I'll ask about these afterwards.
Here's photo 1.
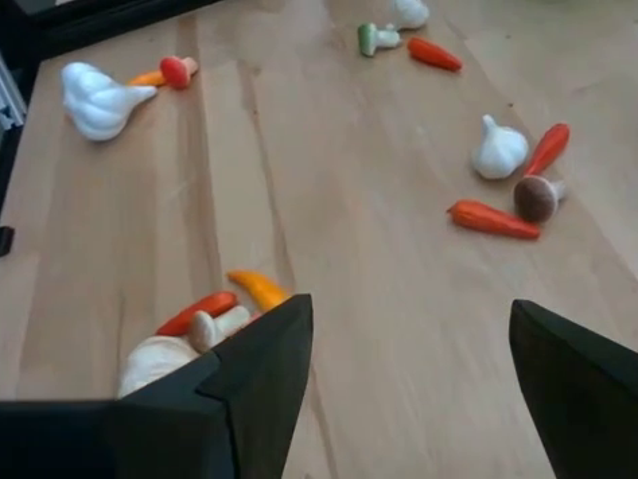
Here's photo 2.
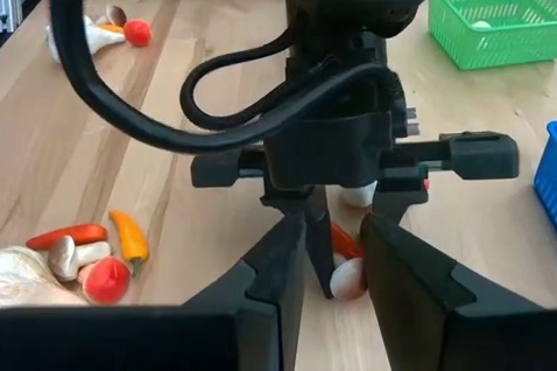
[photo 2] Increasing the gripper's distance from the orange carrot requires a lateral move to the right.
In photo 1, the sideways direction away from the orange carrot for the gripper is left.
